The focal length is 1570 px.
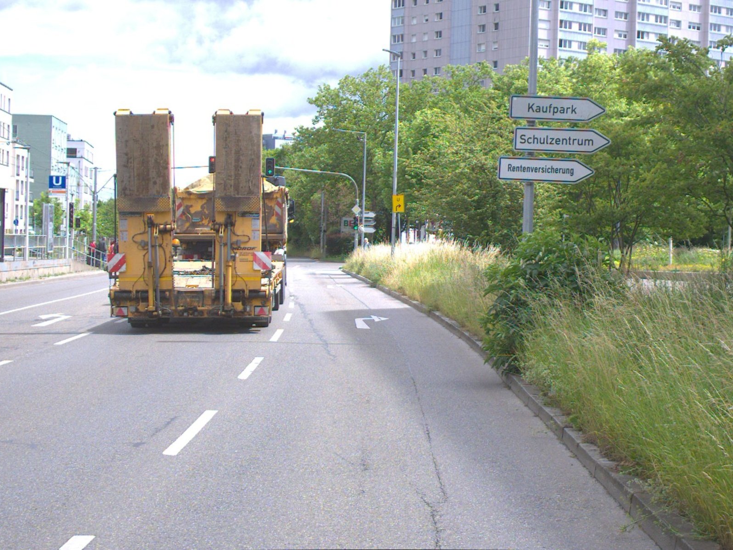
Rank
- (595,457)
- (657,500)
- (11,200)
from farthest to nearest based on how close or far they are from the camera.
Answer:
1. (11,200)
2. (595,457)
3. (657,500)

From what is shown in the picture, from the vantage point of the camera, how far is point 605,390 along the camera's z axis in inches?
429

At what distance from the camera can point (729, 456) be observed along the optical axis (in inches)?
289

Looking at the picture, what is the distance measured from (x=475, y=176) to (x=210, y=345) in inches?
1450

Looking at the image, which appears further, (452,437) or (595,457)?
(452,437)

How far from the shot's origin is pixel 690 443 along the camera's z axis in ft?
25.1

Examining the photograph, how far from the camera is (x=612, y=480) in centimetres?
987

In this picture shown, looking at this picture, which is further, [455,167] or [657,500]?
[455,167]

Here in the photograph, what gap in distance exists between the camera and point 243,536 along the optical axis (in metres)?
8.25

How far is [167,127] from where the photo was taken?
23962 mm

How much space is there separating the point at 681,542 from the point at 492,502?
205 centimetres

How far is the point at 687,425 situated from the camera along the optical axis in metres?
7.82

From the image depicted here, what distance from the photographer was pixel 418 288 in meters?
39.8

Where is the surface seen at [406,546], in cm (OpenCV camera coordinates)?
(21, 139, 811)

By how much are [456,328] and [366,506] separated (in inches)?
683

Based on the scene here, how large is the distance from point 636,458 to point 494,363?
9771 mm

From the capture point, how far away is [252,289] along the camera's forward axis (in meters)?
24.3

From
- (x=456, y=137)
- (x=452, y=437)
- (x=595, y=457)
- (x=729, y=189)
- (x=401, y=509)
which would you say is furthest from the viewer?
(x=456, y=137)

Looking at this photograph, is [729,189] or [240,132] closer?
[729,189]

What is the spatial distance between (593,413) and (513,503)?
91.8 inches

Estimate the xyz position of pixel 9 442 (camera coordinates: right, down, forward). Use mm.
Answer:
(-2716, 1269, 11964)

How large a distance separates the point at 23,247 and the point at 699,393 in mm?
46410

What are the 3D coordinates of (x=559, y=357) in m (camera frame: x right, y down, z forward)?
(1.70, 0.72, 13.85)
